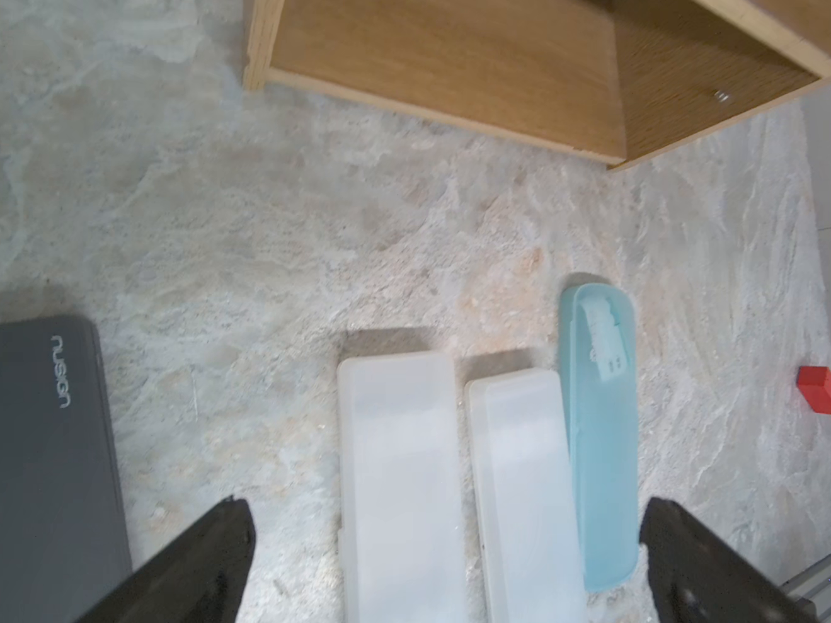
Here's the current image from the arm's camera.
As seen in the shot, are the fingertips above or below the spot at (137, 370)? below
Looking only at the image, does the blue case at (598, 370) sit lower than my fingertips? no
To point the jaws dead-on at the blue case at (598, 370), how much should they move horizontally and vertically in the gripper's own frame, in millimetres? right: 117; down: 129
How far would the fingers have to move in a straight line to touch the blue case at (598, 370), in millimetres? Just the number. 268
